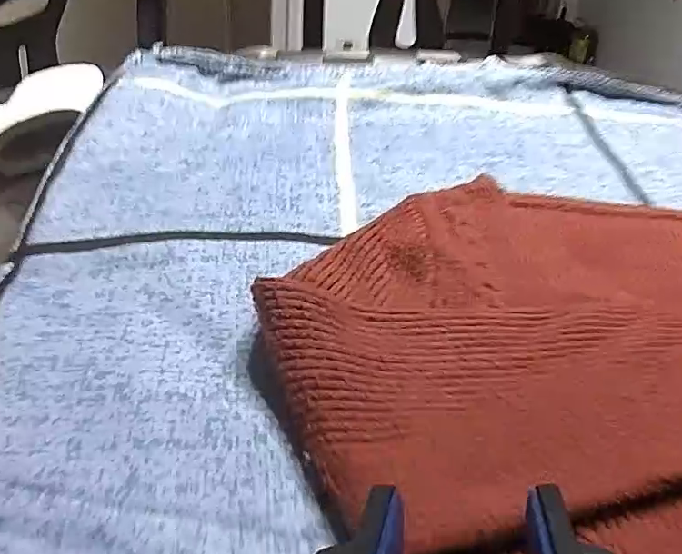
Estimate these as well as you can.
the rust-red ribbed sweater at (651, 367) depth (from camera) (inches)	7.0
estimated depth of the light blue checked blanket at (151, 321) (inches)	8.2
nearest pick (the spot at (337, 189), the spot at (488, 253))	spot at (488, 253)
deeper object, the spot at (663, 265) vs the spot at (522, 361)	spot at (663, 265)
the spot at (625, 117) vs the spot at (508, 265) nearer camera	spot at (508, 265)
